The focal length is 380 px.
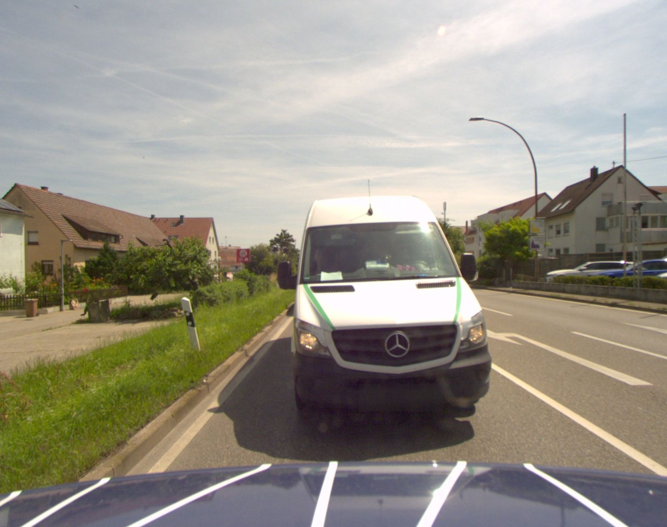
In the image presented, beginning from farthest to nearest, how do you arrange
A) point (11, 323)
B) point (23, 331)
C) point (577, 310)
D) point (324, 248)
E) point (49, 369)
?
1. point (11, 323)
2. point (23, 331)
3. point (577, 310)
4. point (49, 369)
5. point (324, 248)

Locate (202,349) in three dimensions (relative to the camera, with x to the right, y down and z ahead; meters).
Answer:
(-2.37, 1.57, 6.87)

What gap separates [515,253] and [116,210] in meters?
48.9

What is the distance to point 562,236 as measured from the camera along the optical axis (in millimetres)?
43868

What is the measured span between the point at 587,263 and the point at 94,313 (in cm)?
2911

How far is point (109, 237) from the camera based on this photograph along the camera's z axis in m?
41.3

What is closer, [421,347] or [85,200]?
[421,347]

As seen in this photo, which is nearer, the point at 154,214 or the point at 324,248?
the point at 324,248

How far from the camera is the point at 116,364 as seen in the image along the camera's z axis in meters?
7.46

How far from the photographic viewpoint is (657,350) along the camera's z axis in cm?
707

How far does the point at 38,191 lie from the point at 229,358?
42.2m

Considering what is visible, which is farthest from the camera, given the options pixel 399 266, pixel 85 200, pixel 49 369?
pixel 85 200

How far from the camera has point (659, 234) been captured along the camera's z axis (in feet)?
124

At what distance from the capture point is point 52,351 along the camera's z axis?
1059 centimetres

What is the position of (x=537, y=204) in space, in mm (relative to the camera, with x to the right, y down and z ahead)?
(33343, -9550, 62035)

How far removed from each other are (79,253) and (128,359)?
34.8 meters

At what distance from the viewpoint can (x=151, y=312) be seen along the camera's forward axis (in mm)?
17814

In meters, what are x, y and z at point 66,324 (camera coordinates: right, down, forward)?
(-12.15, 2.80, 17.23)

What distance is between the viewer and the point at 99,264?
3537 cm

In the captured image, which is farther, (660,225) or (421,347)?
(660,225)

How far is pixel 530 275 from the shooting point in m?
25.7

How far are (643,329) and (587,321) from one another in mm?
1626

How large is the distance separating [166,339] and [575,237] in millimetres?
44504
